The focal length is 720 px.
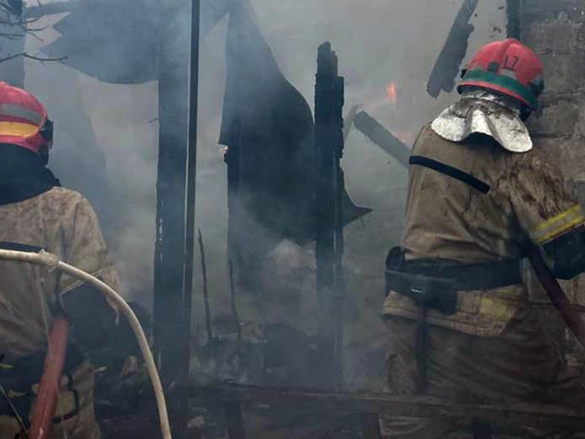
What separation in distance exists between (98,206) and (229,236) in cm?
238

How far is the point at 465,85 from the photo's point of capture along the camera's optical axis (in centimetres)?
394

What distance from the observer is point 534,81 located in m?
3.92

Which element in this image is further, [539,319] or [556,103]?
[556,103]

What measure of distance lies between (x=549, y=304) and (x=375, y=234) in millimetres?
5774

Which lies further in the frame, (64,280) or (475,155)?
(475,155)

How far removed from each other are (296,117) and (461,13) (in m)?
1.65

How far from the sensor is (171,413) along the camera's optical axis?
483 centimetres

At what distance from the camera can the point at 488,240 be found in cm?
378

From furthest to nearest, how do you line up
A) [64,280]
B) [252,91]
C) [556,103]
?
[252,91], [556,103], [64,280]

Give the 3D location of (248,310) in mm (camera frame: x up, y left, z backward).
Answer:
(-1087, 538, -8618)

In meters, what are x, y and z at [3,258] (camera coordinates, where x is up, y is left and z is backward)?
(-0.09, 0.65, -1.57)

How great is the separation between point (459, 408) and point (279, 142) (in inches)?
149

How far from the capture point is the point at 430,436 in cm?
375

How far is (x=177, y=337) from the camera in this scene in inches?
229

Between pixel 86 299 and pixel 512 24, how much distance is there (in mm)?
4083

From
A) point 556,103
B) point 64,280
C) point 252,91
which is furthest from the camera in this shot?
point 252,91

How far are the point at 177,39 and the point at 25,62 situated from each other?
3.87 meters

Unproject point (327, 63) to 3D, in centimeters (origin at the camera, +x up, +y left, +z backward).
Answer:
(123, -28, -563)

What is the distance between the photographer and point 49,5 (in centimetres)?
641

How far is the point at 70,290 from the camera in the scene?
295cm

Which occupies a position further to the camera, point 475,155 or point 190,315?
point 190,315

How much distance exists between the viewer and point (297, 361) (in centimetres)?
642
